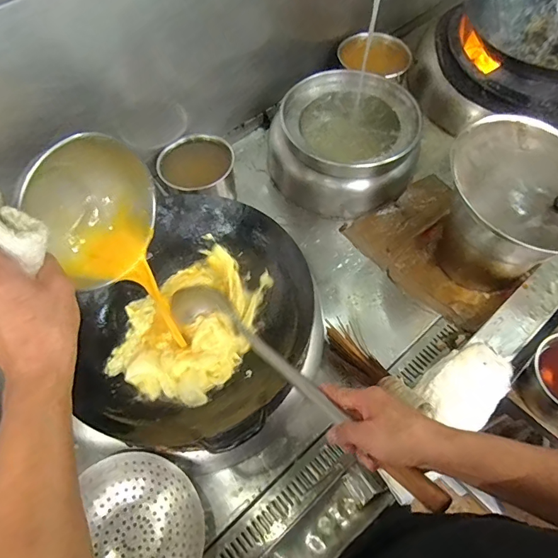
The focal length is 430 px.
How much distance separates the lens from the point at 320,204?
108.0cm

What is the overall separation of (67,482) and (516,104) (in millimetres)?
1282

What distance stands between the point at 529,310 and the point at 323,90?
693mm

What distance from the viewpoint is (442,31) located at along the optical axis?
1.211 meters

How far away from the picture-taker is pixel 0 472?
0.312 metres

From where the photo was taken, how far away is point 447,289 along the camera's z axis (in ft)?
3.196

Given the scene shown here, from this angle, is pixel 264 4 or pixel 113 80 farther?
pixel 264 4

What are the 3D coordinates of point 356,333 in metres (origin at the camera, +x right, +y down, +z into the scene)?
(0.167, 0.117, 0.925)

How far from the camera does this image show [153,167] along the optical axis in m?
1.010

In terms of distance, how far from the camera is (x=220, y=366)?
0.756 m

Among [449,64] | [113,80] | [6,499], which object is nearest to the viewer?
[6,499]

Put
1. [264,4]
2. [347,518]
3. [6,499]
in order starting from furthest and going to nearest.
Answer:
[264,4]
[347,518]
[6,499]

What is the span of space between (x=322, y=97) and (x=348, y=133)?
18.3cm

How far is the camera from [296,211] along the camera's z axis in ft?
3.623

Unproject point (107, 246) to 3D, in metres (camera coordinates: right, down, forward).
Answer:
(-0.219, -0.041, 0.550)

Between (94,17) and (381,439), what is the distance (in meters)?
0.929

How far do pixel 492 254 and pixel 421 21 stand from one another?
2.956 ft

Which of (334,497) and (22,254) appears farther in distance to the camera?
(334,497)

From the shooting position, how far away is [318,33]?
122.8 centimetres

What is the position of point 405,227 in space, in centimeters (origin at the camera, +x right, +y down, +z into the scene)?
(31.1, -12.6, 105.5)

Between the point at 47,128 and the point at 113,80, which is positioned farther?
the point at 113,80

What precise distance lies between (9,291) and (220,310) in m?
0.436

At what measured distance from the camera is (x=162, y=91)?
41.46 inches
